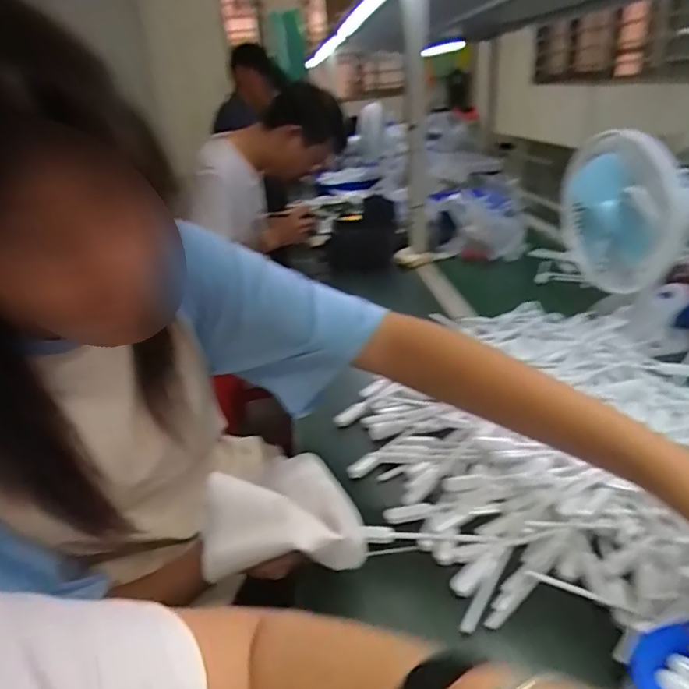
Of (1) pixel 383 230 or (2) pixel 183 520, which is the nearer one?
(2) pixel 183 520

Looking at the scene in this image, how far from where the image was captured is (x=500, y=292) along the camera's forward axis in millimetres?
1252

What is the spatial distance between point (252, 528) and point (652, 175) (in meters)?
0.647

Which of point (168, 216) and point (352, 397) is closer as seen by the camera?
point (168, 216)

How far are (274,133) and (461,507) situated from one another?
1182 millimetres

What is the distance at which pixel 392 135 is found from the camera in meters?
1.917

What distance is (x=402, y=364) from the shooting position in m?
0.487

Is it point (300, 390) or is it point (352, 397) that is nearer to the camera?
point (300, 390)

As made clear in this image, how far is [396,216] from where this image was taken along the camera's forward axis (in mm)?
1238

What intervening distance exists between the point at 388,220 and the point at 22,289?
39.15 inches

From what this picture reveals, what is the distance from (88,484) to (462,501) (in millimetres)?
360

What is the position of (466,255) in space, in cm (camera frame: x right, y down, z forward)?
(29.3, -21.4, 121.8)

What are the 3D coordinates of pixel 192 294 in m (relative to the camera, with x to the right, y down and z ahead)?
(-0.152, -0.050, 0.505)

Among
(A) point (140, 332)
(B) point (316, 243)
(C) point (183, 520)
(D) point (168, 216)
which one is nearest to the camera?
(D) point (168, 216)

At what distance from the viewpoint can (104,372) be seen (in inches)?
19.41

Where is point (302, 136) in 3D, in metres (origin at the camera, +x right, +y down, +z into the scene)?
(-0.114, -0.570, 1.387)

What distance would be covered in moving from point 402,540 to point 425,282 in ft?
2.725

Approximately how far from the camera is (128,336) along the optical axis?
420 mm

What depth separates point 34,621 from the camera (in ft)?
0.685

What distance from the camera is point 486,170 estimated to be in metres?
2.209

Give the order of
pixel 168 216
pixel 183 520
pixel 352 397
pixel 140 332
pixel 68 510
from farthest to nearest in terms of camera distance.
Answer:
1. pixel 352 397
2. pixel 183 520
3. pixel 68 510
4. pixel 140 332
5. pixel 168 216

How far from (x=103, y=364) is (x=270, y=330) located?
0.177m

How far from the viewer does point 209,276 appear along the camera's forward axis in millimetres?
504
